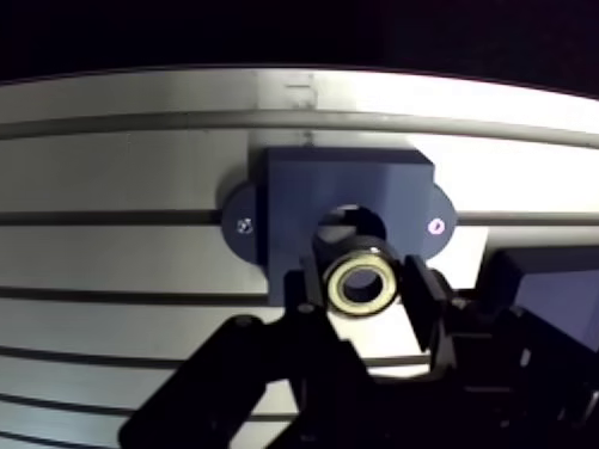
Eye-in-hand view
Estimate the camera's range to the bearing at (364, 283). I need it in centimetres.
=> about 19cm
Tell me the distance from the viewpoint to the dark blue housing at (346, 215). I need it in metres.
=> about 0.22m
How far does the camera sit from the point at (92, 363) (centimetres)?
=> about 27cm
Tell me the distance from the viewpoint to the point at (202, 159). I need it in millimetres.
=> about 214mm
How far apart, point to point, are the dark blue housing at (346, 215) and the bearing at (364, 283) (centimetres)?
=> about 4cm
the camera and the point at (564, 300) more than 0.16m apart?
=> yep
